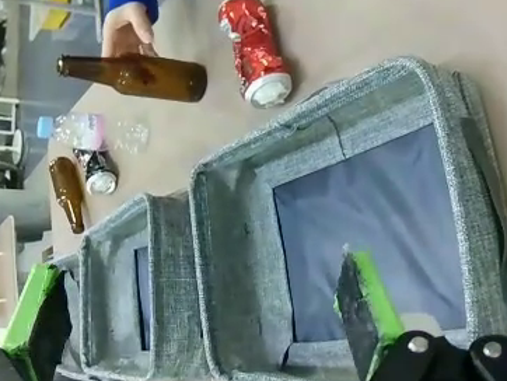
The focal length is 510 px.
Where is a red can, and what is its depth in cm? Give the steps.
Pixel: (266, 83)
Opposite edges: (233, 58), (275, 44)
Size in the image = √((275 - 233)² + (58 - 44)²) = 44 px
Physical size ≈ 4.6 cm
Depth = focal length × physical size / size in the image = 510 × 4.6 / 44 = 53.3 cm
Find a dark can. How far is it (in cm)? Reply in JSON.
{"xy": [101, 179], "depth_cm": 90.0}
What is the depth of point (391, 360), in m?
0.099
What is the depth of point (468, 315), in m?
0.256
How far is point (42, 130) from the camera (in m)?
0.747
